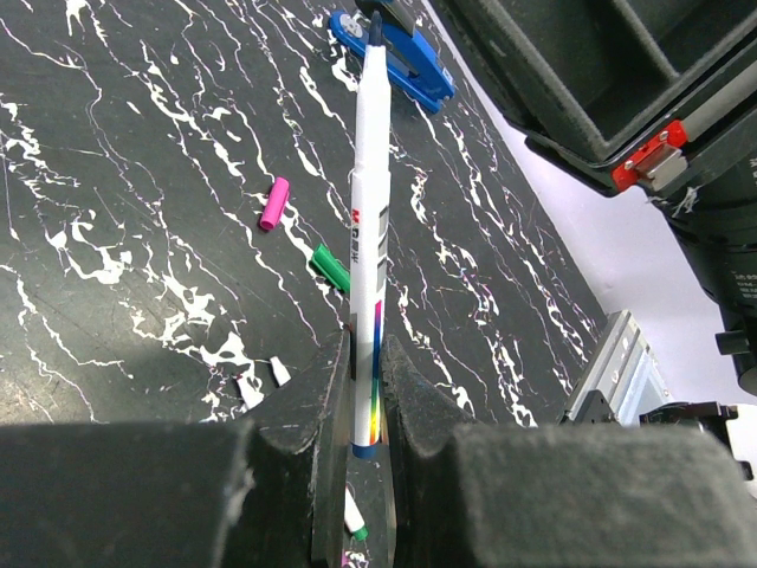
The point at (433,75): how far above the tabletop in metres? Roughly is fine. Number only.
0.03
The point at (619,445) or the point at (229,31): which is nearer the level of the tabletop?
point at (229,31)
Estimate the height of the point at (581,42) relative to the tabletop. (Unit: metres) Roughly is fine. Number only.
0.24
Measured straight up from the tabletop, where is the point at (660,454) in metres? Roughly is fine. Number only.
0.26
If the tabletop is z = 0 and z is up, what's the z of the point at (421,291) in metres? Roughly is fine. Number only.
0.00
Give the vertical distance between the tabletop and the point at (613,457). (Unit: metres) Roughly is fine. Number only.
0.26
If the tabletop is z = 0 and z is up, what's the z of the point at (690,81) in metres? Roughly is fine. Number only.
0.26
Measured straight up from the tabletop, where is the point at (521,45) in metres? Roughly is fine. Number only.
0.24
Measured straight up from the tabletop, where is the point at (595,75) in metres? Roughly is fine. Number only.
0.24
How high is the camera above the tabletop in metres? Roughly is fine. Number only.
0.27
